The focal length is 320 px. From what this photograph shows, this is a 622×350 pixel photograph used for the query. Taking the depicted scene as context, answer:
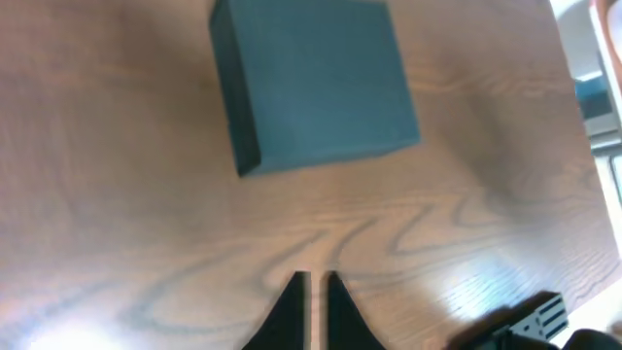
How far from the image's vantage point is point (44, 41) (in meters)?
0.28

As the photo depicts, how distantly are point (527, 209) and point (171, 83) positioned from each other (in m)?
0.64

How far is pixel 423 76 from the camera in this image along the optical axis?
1.706 ft

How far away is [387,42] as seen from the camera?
0.37 meters

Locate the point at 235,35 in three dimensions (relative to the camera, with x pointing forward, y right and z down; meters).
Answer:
(0.284, -0.070, -0.126)

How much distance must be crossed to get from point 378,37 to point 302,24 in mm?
99

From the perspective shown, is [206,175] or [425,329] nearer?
[206,175]

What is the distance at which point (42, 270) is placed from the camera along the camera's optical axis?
25.3 centimetres

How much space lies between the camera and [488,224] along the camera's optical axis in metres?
0.53

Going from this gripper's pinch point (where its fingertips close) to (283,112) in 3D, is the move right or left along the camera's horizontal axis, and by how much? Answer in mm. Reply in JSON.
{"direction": "left", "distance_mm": 26}

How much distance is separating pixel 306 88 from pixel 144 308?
251 mm

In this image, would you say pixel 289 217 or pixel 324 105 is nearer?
pixel 324 105

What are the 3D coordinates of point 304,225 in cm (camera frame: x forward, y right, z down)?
(37.1, -1.0, 5.8)

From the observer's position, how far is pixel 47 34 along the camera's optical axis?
0.28m

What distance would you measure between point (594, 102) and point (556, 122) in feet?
1.39

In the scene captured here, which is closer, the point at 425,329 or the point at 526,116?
the point at 425,329

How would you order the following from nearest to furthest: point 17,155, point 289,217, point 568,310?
1. point 17,155
2. point 289,217
3. point 568,310

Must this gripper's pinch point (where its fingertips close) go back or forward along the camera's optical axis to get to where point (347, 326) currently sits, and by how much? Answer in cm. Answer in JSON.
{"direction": "back", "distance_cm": 3.4}

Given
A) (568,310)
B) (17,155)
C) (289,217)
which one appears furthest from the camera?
(568,310)

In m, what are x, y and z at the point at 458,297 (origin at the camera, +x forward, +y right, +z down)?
(0.470, 0.217, 0.184)

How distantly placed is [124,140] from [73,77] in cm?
7.1

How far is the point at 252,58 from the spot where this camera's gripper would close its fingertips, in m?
0.24

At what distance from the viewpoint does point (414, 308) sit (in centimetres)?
42.8

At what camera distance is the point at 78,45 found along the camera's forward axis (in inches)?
11.49

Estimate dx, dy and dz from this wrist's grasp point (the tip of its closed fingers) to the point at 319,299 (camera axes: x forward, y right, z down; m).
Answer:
(0.269, 0.008, 0.110)

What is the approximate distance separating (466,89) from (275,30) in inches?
16.40

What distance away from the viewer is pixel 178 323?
29.2 cm
